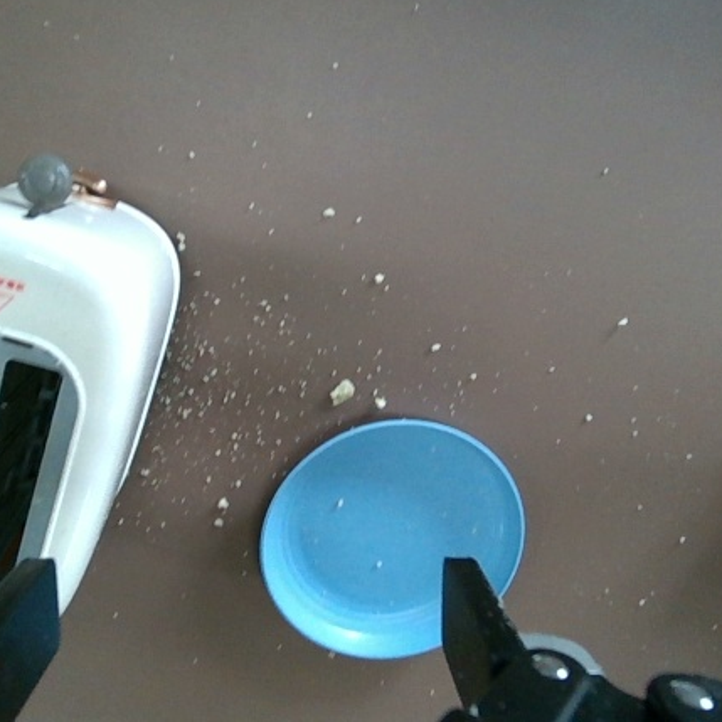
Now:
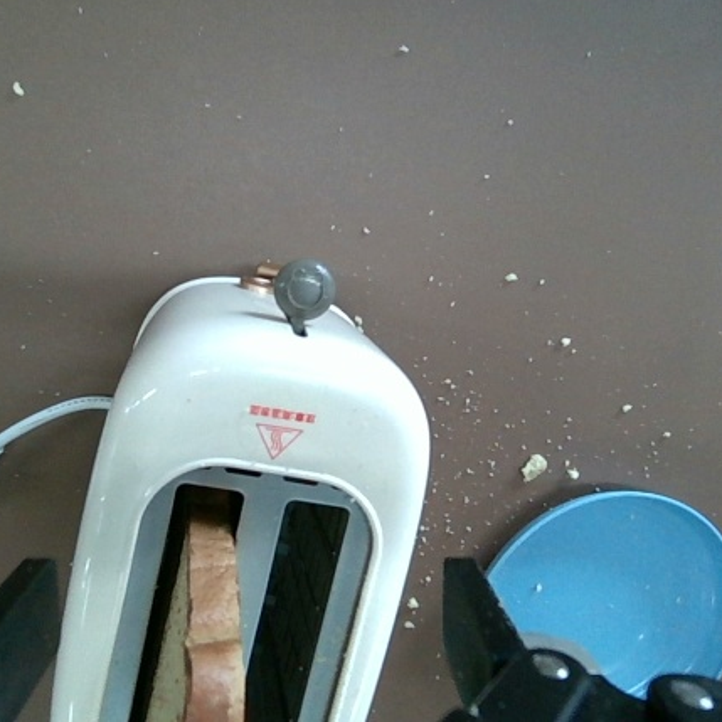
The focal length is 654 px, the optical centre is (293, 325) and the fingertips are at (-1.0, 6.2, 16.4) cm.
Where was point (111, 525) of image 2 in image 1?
out of view
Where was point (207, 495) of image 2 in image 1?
out of view
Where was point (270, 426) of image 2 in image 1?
out of view
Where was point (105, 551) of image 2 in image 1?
out of view
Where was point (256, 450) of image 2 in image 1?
out of view
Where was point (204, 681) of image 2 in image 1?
out of view
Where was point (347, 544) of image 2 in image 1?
[60, 402]
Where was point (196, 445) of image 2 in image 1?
out of view
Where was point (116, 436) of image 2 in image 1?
out of view
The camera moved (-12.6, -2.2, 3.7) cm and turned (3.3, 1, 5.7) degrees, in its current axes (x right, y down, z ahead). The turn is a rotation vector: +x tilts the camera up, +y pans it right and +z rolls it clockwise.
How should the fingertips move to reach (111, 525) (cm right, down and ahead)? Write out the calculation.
Match in image 1: out of view, so can't triangulate
Depth by eye ≈ 23.4 cm
Right of the camera = (x - centre x) × depth / focal length = (111 - 293) × 23.4 / 654 = -6.5 cm
Down from the camera = (y - centre y) × depth / focal length = (525 - 325) × 23.4 / 654 = 7.2 cm
From the fingertips = (right, down, depth) - fingertips = (-6.5, 7.2, 23.4) - (-1.0, 6.2, 16.4) = (-5.5, 1.0, 7.0) cm
Would the fingertips close on that exact spot? no
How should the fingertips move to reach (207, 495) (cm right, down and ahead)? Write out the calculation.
Match in image 1: out of view, so can't triangulate
Depth by eye ≈ 25.9 cm
Right of the camera = (x - centre x) × depth / focal length = (207 - 293) × 25.9 / 654 = -3.4 cm
Down from the camera = (y - centre y) × depth / focal length = (495 - 325) × 25.9 / 654 = 6.7 cm
From the fingertips = (right, down, depth) - fingertips = (-3.4, 6.7, 25.9) - (-1.0, 6.2, 16.4) = (-2.4, 0.5, 9.5) cm
Would the fingertips close on that exact spot? no
